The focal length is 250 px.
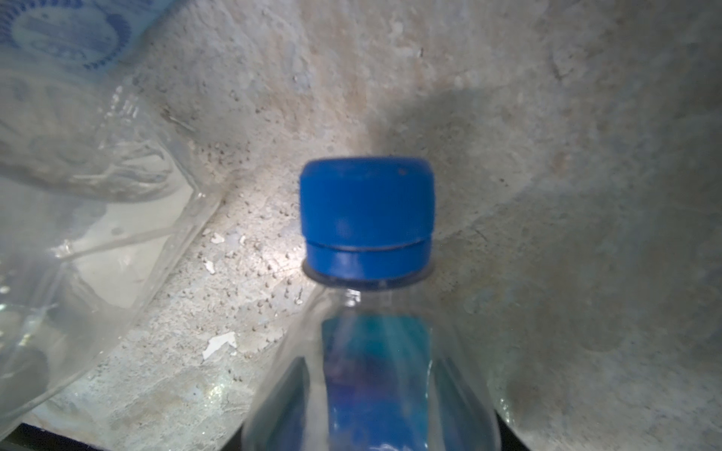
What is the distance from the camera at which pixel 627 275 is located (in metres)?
0.079

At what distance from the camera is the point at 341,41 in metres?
0.080

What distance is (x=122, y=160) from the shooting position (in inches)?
4.08

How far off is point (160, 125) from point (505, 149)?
124 millimetres

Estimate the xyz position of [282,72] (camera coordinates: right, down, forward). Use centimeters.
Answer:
(-3.0, -4.7, 8.5)

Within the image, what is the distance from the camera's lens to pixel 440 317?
0.303 feet

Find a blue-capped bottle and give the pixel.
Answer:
(367,218)

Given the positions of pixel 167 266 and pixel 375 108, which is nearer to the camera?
pixel 375 108

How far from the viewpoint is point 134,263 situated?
0.373 feet

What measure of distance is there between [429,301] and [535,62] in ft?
0.251

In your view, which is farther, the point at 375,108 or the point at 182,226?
the point at 182,226

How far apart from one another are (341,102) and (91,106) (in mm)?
103

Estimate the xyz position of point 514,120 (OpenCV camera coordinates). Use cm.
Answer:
(4.3, -2.8, 7.6)

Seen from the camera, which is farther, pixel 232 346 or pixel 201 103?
pixel 232 346

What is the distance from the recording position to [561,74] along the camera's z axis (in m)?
0.072

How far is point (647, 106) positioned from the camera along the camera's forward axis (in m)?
0.070

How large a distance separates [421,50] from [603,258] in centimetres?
8.2

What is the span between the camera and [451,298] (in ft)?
0.298
